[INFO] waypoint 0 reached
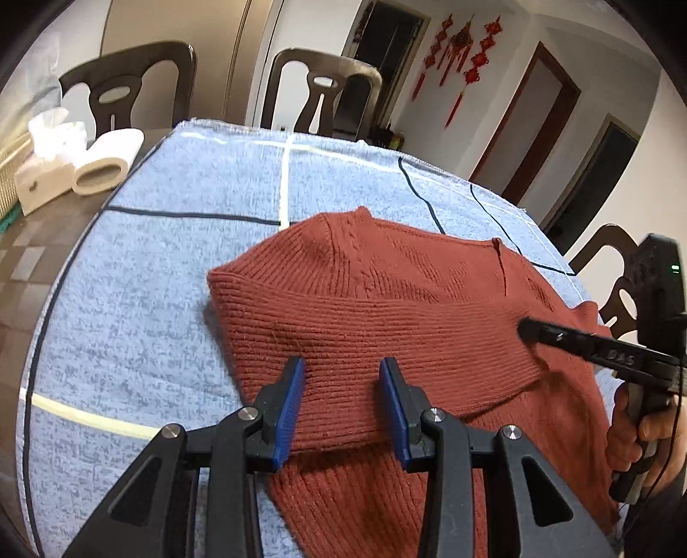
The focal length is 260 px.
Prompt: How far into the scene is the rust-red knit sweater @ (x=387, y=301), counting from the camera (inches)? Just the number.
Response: 6.2

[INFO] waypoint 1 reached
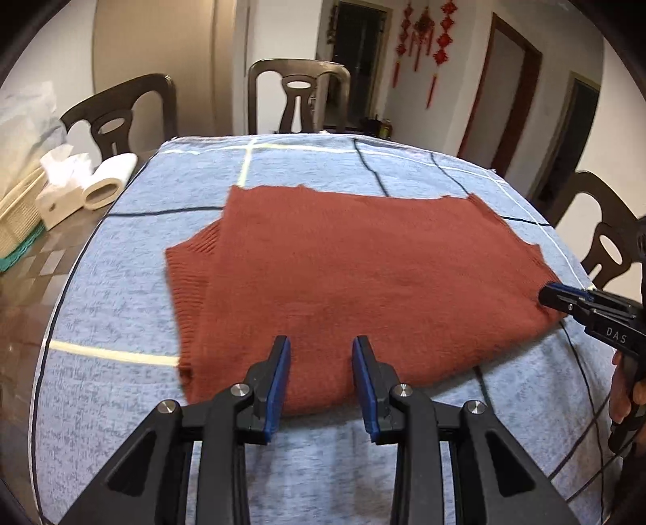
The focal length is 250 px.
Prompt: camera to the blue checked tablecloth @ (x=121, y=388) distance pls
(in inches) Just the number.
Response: 4.1

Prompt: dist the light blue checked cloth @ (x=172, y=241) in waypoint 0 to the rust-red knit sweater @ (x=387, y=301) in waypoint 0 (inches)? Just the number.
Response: 5.9

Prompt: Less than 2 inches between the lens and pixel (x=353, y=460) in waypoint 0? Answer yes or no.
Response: No

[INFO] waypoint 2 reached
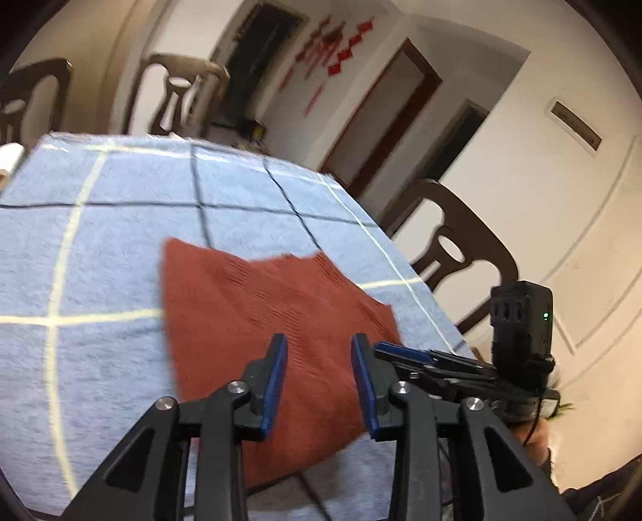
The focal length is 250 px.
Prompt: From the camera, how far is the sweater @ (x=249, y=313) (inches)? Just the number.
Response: 8.3

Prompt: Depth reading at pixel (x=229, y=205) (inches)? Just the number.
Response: 12.7

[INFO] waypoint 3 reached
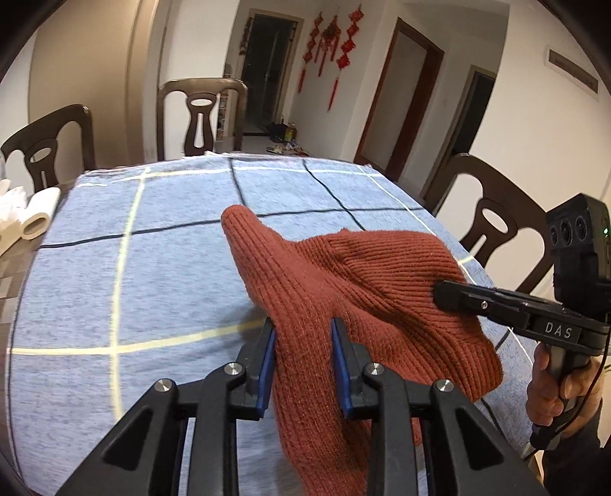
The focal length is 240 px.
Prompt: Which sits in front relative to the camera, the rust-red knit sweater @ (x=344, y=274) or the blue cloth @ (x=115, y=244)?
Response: rust-red knit sweater

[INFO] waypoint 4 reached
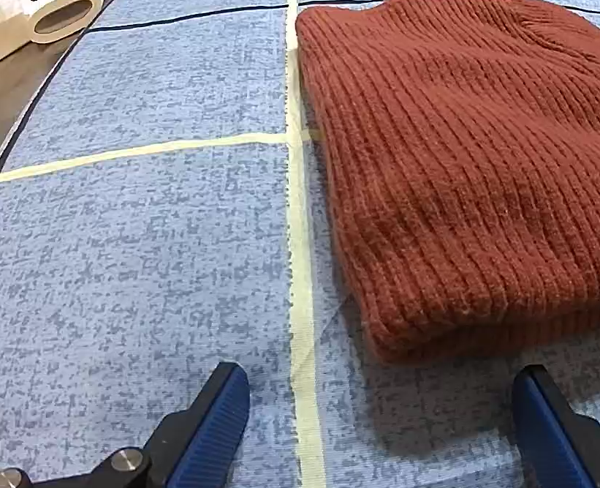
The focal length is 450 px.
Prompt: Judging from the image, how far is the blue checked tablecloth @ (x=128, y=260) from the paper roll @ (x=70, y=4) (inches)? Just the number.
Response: 12.9

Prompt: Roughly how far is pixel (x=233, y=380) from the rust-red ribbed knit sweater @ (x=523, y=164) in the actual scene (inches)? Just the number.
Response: 3.8

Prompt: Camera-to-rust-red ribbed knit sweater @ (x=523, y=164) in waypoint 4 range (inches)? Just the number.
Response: 4.4

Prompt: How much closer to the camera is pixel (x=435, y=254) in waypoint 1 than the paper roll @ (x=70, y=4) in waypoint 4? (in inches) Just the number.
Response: 5.8

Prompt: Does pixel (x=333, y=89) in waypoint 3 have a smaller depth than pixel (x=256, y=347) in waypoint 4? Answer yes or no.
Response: No

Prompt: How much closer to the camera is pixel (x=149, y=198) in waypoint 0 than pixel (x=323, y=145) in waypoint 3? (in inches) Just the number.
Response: 89.4

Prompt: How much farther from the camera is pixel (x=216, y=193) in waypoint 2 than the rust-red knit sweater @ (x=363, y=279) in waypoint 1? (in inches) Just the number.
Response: 6.6

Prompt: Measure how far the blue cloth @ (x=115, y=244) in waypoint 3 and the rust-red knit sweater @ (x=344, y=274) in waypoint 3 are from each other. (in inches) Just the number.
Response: 10.4

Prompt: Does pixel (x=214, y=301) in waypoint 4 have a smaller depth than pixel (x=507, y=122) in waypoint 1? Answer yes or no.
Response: Yes

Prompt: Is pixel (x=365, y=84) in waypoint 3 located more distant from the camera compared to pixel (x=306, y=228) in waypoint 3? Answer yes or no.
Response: Yes

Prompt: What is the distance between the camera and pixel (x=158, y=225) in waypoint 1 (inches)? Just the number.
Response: 7.9

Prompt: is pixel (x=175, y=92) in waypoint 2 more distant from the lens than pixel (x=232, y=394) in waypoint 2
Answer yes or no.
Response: Yes

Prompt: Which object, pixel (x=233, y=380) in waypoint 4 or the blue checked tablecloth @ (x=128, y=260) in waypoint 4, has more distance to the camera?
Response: blue checked tablecloth @ (x=128, y=260) in waypoint 4

